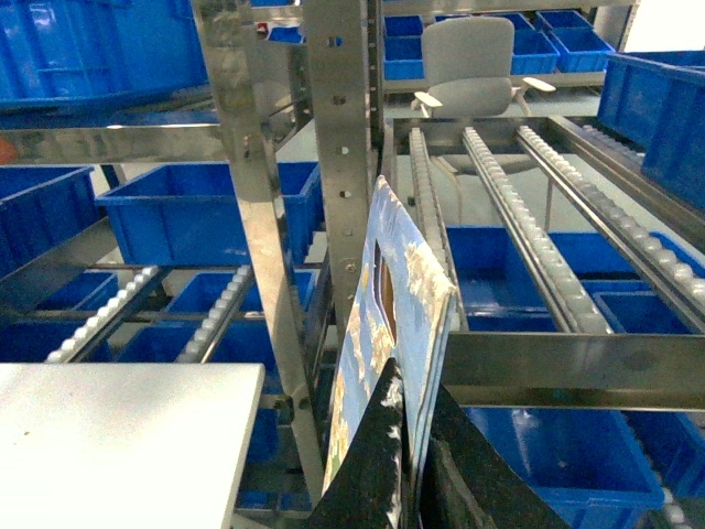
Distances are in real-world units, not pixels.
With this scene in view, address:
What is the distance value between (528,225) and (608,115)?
48.9 centimetres

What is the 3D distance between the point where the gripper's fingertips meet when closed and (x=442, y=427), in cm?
2.8

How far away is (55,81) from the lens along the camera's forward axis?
1.395 feet

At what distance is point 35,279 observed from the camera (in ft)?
3.332

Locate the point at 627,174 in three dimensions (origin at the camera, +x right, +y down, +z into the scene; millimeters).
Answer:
(502, -195, 844)

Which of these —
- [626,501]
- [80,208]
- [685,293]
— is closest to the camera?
[685,293]

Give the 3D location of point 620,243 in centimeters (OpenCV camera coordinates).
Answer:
(37.5, -4.8, 64.8)

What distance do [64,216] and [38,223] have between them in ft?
0.305

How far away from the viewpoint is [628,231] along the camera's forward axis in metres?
0.640

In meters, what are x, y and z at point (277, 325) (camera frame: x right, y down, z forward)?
(-0.106, 0.060, 0.534)

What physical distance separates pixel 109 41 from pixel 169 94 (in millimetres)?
105

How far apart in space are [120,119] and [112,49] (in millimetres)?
71

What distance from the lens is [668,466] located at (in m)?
0.786

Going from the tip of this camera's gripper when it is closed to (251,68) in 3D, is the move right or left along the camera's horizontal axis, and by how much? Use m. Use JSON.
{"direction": "left", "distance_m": 0.107}

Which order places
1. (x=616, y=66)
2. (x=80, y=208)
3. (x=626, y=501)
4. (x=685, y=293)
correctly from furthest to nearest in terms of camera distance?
(x=80, y=208) > (x=616, y=66) > (x=626, y=501) > (x=685, y=293)

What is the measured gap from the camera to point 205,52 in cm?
37.1

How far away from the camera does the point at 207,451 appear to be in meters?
0.523

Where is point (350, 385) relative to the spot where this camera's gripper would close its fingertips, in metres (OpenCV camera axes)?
(-0.014, 0.017, 0.061)

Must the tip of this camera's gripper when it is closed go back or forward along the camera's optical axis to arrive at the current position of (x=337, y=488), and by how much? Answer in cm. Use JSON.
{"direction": "back", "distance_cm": 3.7}

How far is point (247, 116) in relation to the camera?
39.6 cm

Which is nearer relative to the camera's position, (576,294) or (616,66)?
(576,294)

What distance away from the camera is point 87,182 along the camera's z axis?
3.972 feet

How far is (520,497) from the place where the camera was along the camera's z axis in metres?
0.062

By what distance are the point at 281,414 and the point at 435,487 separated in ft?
1.912

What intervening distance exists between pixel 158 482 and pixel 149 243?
62.9cm

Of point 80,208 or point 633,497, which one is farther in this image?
point 80,208

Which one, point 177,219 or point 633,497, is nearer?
point 633,497
